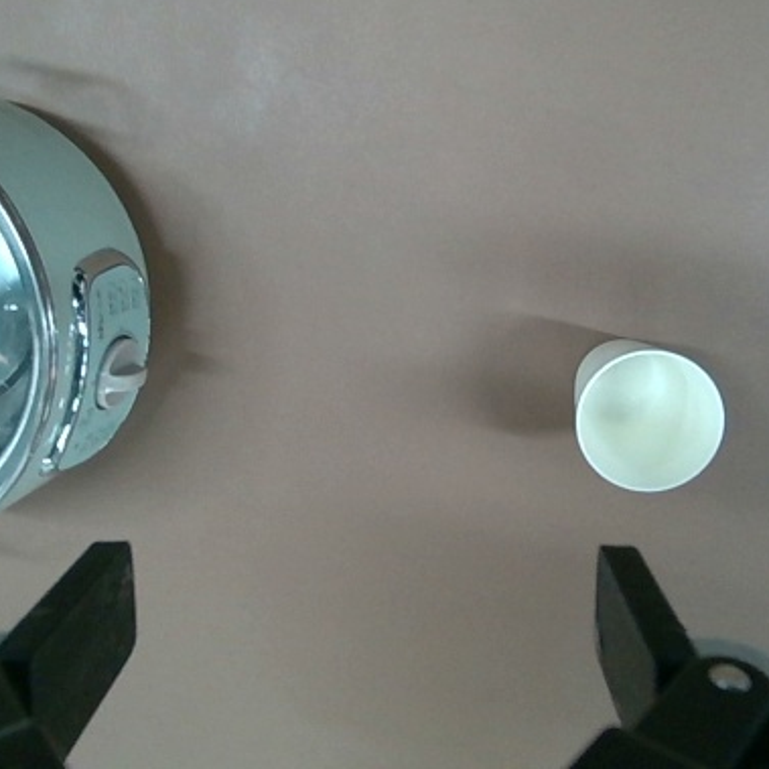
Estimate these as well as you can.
Prompt: Along the gripper's forward direction, how far do the fingertips have left to the cup? (in cm)
Response: 31.3

Prompt: In this wrist-cam shot, is the cup right of the fingers? Reply YES or NO.
Response: YES

